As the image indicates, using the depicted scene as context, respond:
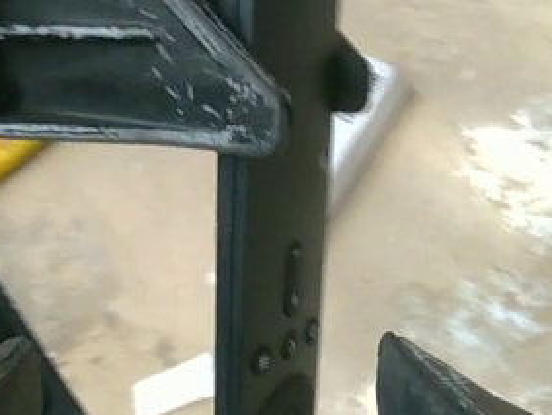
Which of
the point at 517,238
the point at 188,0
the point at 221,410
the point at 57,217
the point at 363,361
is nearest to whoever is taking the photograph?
the point at 188,0

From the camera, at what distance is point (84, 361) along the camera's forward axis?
0.492 m

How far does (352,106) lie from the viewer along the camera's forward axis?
197 millimetres

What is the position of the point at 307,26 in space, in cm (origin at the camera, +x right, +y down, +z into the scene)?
(0.7, -4.1, 18.0)

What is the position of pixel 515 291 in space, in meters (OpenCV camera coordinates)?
(0.105, 0.037, 0.345)

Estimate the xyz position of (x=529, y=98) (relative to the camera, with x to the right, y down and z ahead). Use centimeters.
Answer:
(11.7, -5.0, 37.1)

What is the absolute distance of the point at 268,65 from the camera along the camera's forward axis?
169 mm

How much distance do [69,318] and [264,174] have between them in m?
0.377

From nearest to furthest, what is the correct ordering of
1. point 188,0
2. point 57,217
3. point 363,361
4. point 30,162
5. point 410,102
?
point 188,0 < point 363,361 < point 410,102 < point 57,217 < point 30,162

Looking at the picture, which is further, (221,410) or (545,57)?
(545,57)

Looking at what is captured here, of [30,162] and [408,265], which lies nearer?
[408,265]

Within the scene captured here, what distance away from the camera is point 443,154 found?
387mm

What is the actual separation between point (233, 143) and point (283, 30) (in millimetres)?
29

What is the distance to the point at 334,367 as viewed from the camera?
0.385m

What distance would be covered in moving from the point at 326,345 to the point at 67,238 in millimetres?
236

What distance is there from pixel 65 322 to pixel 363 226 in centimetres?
23.2

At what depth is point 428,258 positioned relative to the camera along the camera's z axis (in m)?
0.374

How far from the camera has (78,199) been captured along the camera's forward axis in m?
0.547

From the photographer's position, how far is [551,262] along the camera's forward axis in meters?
0.340

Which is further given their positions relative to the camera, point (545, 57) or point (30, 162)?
point (30, 162)

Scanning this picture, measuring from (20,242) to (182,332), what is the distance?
0.630 feet

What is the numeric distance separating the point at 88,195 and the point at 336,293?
0.738 ft

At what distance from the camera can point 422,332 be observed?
0.364m
